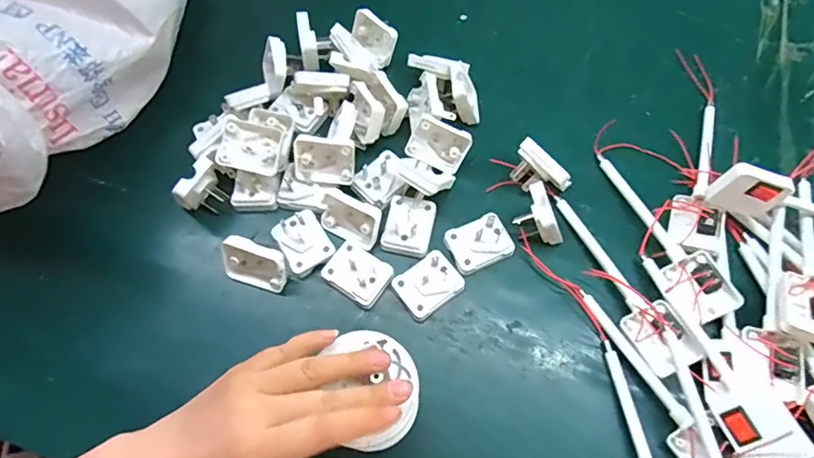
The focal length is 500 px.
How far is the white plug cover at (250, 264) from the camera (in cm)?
38.0
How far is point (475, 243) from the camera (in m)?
0.385
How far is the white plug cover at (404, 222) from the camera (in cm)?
40.4
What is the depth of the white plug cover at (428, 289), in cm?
38.1
